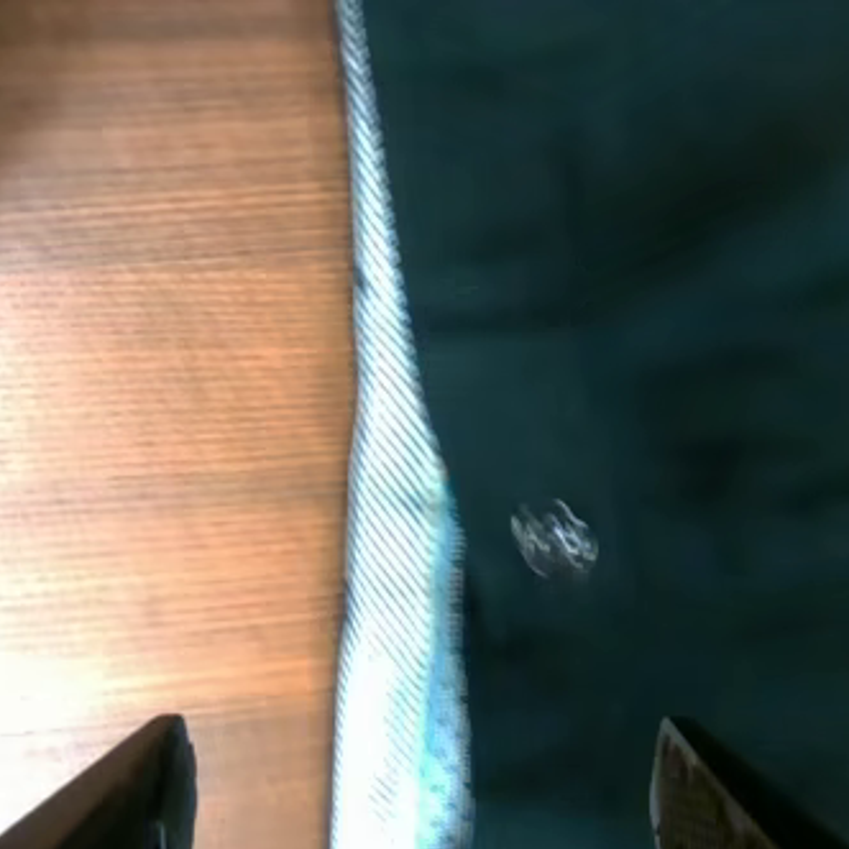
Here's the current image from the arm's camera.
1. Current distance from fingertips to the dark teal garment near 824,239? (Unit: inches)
6.3 inches.
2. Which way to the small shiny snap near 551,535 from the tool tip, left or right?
Right.
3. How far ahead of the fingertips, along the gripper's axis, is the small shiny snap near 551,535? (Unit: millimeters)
95 millimeters.
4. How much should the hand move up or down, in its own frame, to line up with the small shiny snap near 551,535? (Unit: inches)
Down 1.1 inches.
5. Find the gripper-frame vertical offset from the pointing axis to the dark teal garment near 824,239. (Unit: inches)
Up 1.4 inches.
